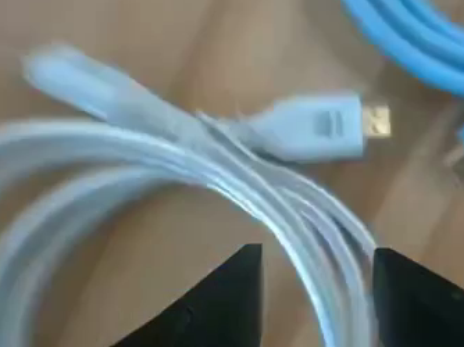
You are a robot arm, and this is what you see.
Compute the distance from the fingertips to the silver-tipped plug located at <314, 128>.
(A) 22 millimetres (B) 32 millimetres (C) 44 millimetres
Answer: (C)
